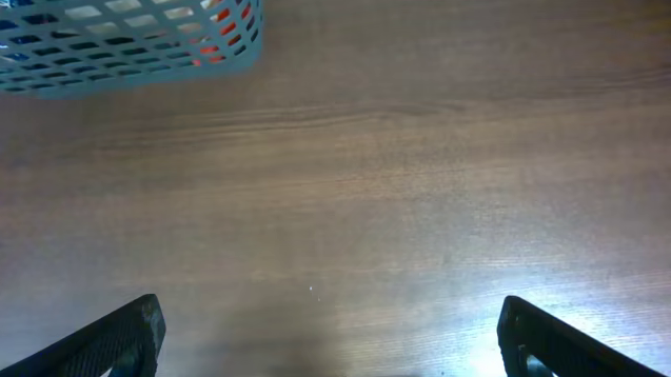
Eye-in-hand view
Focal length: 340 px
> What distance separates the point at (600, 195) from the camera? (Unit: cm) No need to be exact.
Roughly 39 centimeters.
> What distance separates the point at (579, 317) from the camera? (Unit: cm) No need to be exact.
Roughly 38 centimeters.
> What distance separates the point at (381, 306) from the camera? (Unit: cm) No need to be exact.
Roughly 39 centimeters.
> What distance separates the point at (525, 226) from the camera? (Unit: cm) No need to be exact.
Roughly 39 centimeters.
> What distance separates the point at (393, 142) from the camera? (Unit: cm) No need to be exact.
Roughly 42 centimeters.
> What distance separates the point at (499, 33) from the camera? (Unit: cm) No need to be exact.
Roughly 43 centimeters.
